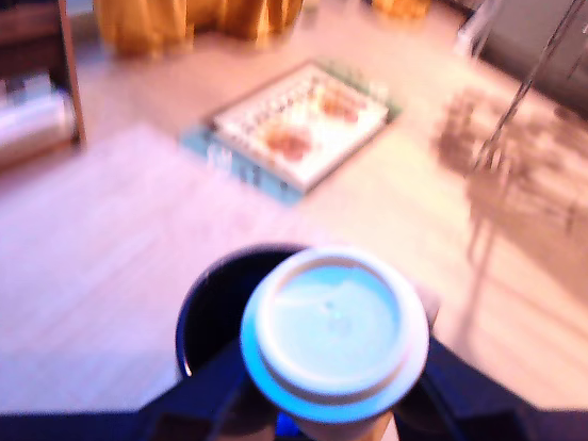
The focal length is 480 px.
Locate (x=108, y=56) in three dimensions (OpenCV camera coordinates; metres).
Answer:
(-0.636, -0.562, 1.673)

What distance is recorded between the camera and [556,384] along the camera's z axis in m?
1.140

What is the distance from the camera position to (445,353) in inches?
3.79

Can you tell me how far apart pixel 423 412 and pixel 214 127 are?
150.3 cm

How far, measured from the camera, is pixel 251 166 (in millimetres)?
1434

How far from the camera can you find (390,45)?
7.178ft

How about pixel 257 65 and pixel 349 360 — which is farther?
pixel 257 65

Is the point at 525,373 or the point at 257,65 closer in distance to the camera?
the point at 525,373

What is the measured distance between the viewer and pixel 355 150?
1.605 meters

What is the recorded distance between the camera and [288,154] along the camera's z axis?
4.942 feet

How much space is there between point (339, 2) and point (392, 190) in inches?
51.20

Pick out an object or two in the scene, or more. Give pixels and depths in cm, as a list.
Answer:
- mug [215, 309]: 20.5 cm
- pale cream-green capsule [332, 333]: 9.2 cm

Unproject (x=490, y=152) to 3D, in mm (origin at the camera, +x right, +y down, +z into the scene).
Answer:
(728, -251, 1754)

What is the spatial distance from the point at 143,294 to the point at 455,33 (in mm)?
2539

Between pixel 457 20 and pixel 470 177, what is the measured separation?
131.9cm

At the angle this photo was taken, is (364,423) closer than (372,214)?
Yes

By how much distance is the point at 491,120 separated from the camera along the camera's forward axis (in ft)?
6.309

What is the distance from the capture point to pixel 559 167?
1804 mm
